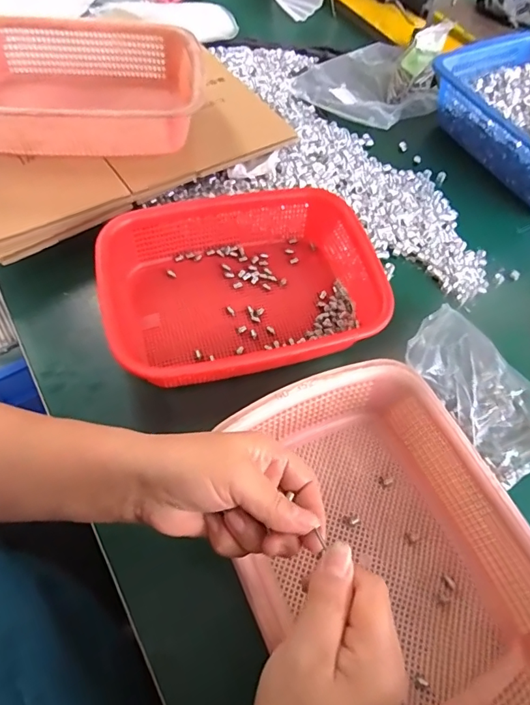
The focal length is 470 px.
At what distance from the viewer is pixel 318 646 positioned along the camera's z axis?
0.24 metres

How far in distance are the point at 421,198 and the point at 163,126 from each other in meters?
0.37

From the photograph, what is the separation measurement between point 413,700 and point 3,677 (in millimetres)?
303

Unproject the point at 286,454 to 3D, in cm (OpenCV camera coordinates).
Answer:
(1.4, 6.9, 31.5)

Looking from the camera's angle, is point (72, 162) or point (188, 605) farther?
point (72, 162)

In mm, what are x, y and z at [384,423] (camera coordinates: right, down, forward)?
(121, 72, 476)

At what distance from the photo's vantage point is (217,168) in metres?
0.61

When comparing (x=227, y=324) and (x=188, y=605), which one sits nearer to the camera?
(x=188, y=605)

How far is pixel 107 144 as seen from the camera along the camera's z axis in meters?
0.55

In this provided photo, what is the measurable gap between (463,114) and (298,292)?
422 millimetres

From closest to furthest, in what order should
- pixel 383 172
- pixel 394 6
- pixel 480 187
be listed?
1. pixel 383 172
2. pixel 480 187
3. pixel 394 6

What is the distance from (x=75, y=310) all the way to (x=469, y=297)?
0.48m

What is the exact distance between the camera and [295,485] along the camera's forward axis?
0.31m

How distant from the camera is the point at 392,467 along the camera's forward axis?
45.9 centimetres

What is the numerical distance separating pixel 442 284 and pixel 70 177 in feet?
1.57

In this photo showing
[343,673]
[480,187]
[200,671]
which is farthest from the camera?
[480,187]

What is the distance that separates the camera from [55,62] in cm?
63.5

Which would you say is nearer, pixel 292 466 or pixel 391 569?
pixel 292 466

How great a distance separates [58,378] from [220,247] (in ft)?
0.79

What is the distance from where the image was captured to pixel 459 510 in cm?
42.2

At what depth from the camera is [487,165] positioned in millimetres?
704

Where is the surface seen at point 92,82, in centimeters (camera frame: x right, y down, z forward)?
(-24.4, -38.2, 65.2)

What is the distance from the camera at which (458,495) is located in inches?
16.53
